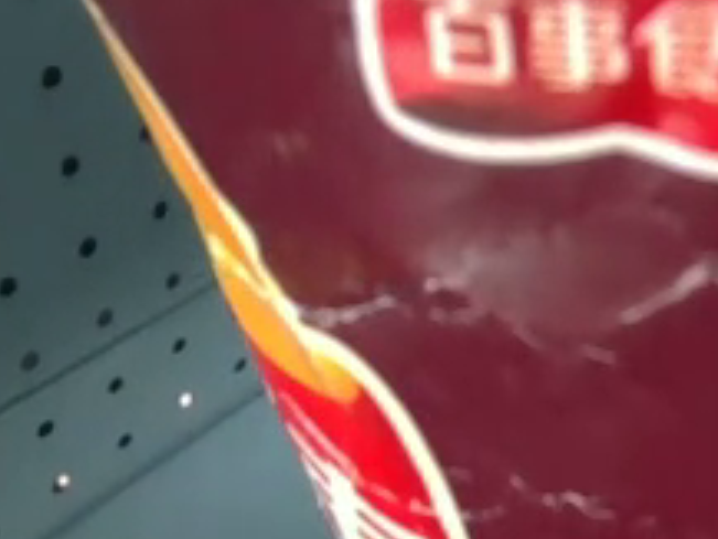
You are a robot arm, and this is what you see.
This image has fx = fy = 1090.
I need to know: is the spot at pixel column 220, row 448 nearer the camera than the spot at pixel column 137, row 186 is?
nope

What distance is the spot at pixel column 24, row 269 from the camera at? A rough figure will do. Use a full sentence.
The z-distance from the camera to the spot at pixel column 24, row 269 is 31 centimetres.

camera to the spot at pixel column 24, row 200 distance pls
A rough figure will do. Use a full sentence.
Seen from the camera, the spot at pixel column 24, row 200 lies at a depth of 30 centimetres.

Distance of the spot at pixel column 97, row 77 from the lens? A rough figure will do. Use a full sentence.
The depth of the spot at pixel column 97, row 77 is 30 centimetres.

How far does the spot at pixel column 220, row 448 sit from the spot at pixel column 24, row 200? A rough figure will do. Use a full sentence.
A string stretched from the spot at pixel column 24, row 200 to the spot at pixel column 220, row 448 would measure 12 centimetres.

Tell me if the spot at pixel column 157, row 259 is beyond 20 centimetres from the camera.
yep

